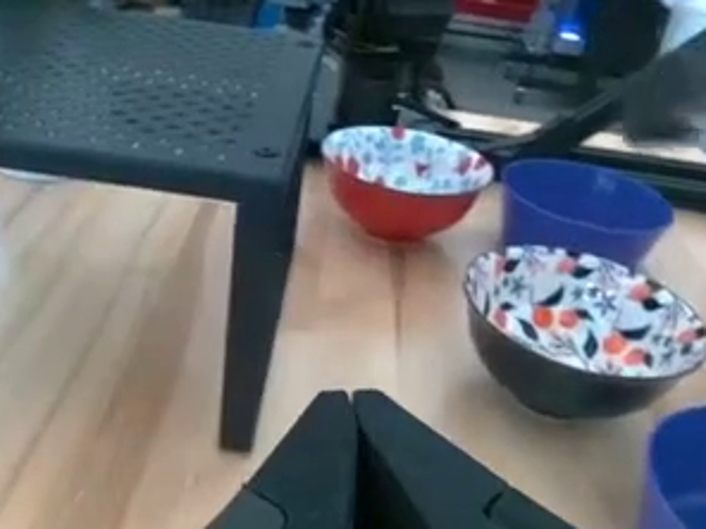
width of the floral mini bowl at 404,194 (cm):
11
depth reading for the blue bowl at 568,194 (cm):
56
the floral mini bowl at 404,194 observed depth (cm):
48
